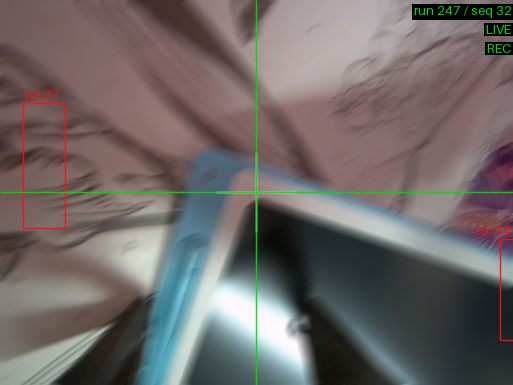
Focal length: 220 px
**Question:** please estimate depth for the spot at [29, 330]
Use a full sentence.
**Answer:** The range from the camera to the spot at [29, 330] is 60 mm.

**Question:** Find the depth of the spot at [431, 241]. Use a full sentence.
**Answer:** The spot at [431, 241] has a depth from the camera of 98 mm.

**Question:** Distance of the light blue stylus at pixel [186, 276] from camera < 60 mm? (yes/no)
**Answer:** No

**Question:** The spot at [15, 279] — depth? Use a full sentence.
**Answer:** The camera sees the spot at [15, 279] at a depth of 52 mm.

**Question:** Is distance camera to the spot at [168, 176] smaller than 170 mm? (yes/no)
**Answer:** Yes

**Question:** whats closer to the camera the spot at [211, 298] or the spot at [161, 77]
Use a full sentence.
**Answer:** Between the spot at [211, 298] and the spot at [161, 77], the lens is nearest to the spot at [161, 77].

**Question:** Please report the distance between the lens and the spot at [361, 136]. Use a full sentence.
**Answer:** From the lens, the spot at [361, 136] is about 136 mm away.

